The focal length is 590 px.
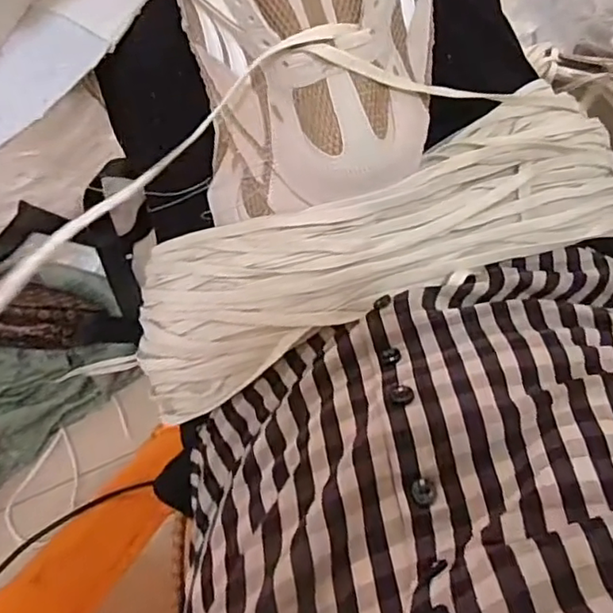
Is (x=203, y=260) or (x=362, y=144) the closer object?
(x=362, y=144)

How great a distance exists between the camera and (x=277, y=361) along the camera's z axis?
0.390 m

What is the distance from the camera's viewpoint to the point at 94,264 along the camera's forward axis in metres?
0.903

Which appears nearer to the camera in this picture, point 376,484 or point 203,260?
point 376,484

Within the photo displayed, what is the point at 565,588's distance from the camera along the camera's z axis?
21.5cm

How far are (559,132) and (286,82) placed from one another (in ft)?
0.645

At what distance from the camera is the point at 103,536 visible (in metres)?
0.587

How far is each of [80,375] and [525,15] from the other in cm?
80.9

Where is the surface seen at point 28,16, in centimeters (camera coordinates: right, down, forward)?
(-18.5, -19.8, 38.3)

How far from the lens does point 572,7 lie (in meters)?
0.702

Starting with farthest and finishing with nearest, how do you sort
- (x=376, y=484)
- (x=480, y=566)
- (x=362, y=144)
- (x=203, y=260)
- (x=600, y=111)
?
(x=600, y=111) > (x=203, y=260) > (x=362, y=144) > (x=376, y=484) > (x=480, y=566)

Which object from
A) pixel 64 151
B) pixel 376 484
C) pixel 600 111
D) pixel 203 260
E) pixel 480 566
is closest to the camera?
pixel 480 566

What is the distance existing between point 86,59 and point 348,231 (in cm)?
22.1

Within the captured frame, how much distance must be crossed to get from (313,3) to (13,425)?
29.46 inches

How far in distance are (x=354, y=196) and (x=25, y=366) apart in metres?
0.699

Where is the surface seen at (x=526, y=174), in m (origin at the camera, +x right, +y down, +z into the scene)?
(0.146, -0.089, 0.363)

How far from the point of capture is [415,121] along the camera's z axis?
0.340 meters

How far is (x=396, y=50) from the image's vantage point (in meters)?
0.321

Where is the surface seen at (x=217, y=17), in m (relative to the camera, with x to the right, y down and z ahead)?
(-0.052, -0.171, 0.321)

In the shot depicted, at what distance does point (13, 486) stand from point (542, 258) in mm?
806

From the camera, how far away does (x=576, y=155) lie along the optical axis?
1.222 feet

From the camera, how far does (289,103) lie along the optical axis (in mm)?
329
